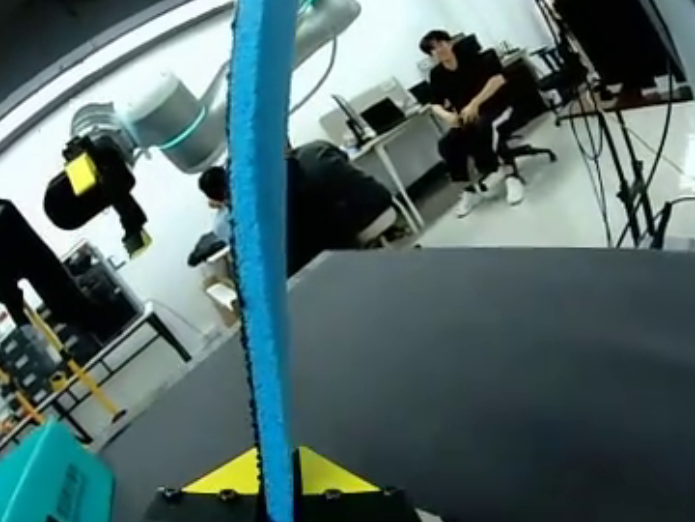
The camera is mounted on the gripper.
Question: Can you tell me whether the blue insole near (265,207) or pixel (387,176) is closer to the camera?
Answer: the blue insole near (265,207)

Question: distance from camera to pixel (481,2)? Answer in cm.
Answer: I'd say 403.8 centimetres.

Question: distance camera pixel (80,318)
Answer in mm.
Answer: Maybe 1889 millimetres.

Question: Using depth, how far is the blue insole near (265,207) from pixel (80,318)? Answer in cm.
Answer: I'd say 235.3 centimetres.

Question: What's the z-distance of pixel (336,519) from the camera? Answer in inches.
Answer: It's about 2.9 inches away.

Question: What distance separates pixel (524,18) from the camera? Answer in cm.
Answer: 388.8 centimetres from the camera.

